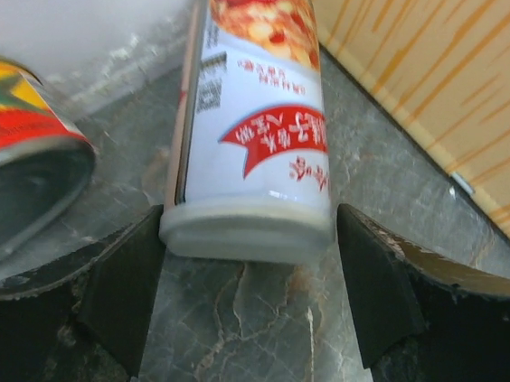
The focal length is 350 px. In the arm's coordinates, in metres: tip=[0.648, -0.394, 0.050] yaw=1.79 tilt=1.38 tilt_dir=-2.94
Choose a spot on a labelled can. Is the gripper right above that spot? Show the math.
Labelled can: at (247, 190)
Where the gripper would land: (250, 210)
Gap right in the picture ≈ -0.005 m
Gap up in the picture ≈ -0.009 m (measured parallel to the ground, though from here the point appears above the landing spot)
Picture right, in the arm's axes = (cos(yaw), sin(yaw)) = (cos(1.79), sin(1.79)) = (-0.217, 0.976)
Picture up, in the arm's axes = (-sin(yaw), cos(yaw)) = (-0.976, -0.217)
Move = gap right × picture right + gap up × picture up = -0.005 × (-0.217, 0.976) + (-0.009) × (-0.976, -0.217) = (0.010, -0.003) m
Target = tip + move = (0.648, -0.394) + (0.010, -0.003) = (0.658, -0.397) m
Distance to move = √(0.010² + (-0.003)²) = 0.010 m
Lined up (within 0.02 m)? 0.010 < 0.02, so yes
